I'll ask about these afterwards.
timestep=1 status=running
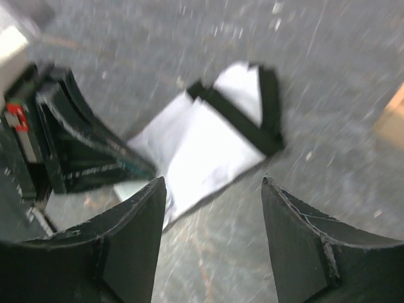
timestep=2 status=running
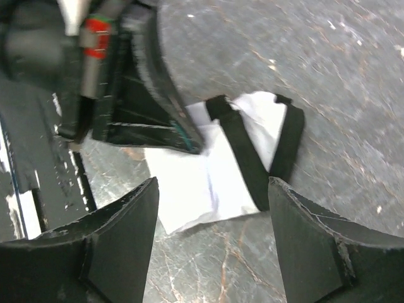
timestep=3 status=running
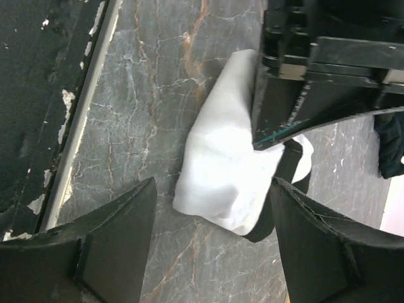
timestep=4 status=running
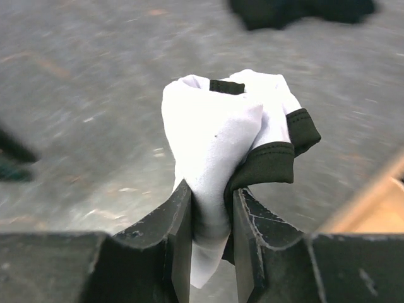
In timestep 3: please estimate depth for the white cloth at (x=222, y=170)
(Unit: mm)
173 millimetres

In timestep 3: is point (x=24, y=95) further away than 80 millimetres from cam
yes

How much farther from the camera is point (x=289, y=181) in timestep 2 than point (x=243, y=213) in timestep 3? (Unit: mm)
41 millimetres

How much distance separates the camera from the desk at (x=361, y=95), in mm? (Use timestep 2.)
249 millimetres

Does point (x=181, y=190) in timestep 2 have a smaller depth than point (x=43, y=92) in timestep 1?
no

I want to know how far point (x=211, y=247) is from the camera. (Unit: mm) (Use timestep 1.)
246 millimetres

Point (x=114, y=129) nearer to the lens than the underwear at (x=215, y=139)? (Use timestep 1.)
no

